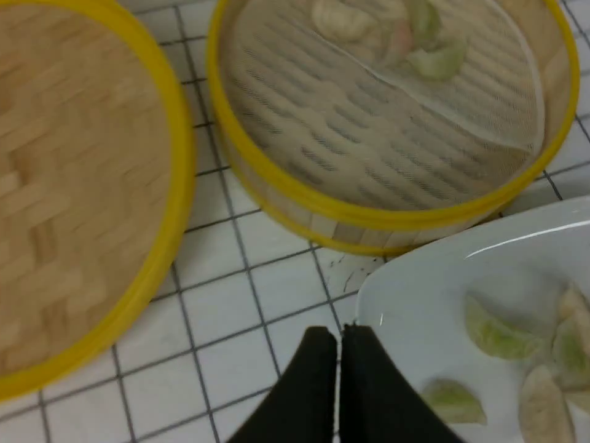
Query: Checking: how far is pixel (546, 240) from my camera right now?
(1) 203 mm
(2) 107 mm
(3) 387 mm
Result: (3) 387 mm
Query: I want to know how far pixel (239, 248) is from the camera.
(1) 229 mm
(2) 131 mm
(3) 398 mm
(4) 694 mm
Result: (3) 398 mm
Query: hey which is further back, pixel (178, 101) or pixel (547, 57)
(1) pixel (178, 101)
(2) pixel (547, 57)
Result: (2) pixel (547, 57)
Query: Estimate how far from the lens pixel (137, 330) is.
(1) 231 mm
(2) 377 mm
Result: (2) 377 mm
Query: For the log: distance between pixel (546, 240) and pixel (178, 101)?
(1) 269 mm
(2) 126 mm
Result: (1) 269 mm
